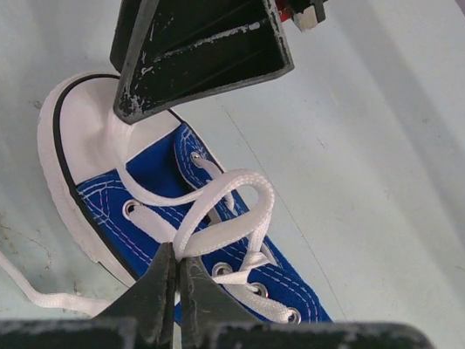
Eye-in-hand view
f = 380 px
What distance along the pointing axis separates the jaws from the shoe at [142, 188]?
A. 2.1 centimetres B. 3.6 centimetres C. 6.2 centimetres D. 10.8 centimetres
B. 3.6 centimetres
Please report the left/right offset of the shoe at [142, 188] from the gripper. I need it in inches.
left: 0.7 inches
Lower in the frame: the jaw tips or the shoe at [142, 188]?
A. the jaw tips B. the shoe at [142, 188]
A. the jaw tips
